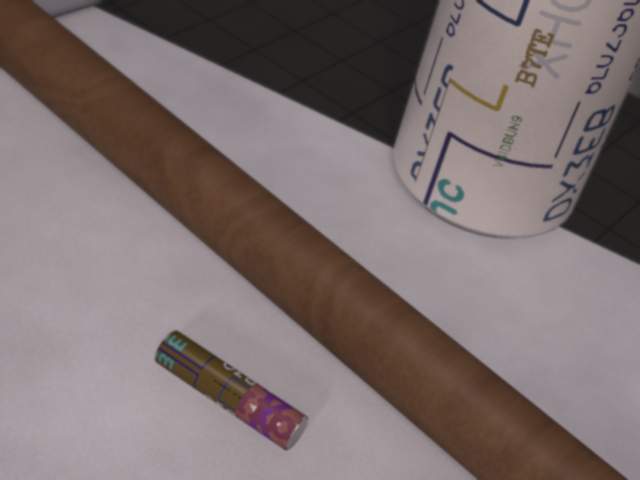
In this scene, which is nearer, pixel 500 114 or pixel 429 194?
pixel 500 114

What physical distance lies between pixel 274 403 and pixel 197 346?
2.7 centimetres

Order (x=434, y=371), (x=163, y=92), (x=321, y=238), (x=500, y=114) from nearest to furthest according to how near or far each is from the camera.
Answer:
(x=434, y=371) < (x=321, y=238) < (x=500, y=114) < (x=163, y=92)

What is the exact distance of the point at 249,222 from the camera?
1.057 feet

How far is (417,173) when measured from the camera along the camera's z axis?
37.3 centimetres

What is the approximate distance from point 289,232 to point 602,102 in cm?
10.5

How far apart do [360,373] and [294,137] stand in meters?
0.118

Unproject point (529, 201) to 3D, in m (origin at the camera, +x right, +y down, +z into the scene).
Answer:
(0.068, -0.012, 0.363)

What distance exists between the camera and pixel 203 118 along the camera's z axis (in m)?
0.394

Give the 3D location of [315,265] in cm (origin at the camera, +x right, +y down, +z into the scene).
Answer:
(-0.1, 0.7, 31.3)

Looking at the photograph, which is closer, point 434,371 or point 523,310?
point 434,371

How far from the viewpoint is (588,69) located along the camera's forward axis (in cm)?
32.9

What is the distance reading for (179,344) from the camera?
0.983 feet

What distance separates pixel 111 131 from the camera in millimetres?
347

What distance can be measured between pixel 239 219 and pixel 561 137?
0.103 m

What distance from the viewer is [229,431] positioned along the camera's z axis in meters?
0.295

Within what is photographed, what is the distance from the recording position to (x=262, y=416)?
290mm
